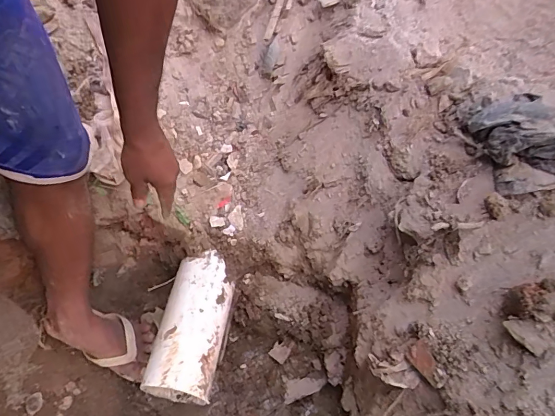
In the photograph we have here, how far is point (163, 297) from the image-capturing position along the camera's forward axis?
3.008 ft

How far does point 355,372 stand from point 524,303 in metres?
0.313

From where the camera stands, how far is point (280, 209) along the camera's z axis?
789 mm

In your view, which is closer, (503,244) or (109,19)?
(109,19)

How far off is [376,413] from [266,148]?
1.691 ft

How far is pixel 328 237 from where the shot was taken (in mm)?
757

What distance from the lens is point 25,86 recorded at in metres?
0.477

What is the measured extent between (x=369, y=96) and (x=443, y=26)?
18.2 centimetres

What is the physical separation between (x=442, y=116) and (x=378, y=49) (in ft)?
0.542

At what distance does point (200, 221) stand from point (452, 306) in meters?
0.462

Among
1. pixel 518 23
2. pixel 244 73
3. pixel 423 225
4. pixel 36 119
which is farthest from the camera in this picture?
pixel 244 73

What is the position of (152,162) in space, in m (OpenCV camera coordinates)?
(-0.162, -0.058, 0.535)

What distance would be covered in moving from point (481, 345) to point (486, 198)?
194 mm

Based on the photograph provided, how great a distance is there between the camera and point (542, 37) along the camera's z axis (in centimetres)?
62.8

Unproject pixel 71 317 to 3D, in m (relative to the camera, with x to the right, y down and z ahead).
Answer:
(-0.377, 0.201, 0.764)

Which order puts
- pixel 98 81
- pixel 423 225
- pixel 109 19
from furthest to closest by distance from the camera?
pixel 98 81, pixel 423 225, pixel 109 19

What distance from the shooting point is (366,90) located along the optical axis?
697 millimetres

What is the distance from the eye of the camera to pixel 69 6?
30.05 inches

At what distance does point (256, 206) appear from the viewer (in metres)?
0.810

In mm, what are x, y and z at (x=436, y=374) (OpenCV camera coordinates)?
(207, 216, 531)

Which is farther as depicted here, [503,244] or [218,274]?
[218,274]

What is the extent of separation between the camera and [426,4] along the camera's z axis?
2.386 feet

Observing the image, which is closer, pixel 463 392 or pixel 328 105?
pixel 463 392
